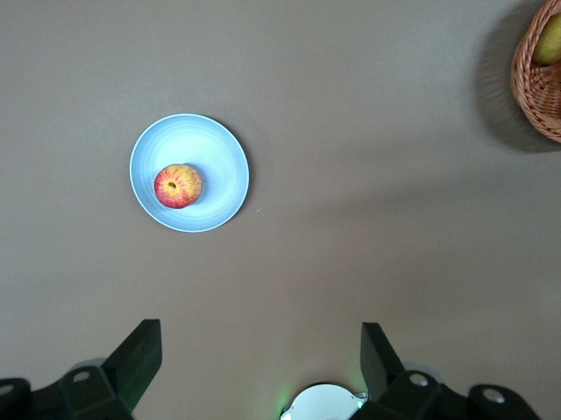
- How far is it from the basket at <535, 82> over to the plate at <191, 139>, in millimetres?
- roughly 555 millimetres
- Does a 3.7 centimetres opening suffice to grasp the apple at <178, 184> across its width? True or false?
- false
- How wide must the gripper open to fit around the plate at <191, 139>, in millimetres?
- That'd be about 199 millimetres.
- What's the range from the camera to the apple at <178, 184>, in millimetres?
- Close to 529 millimetres.
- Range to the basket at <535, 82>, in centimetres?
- Roughly 52.6 centimetres.
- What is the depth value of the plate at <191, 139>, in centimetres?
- Somewhere near 57.0 centimetres.
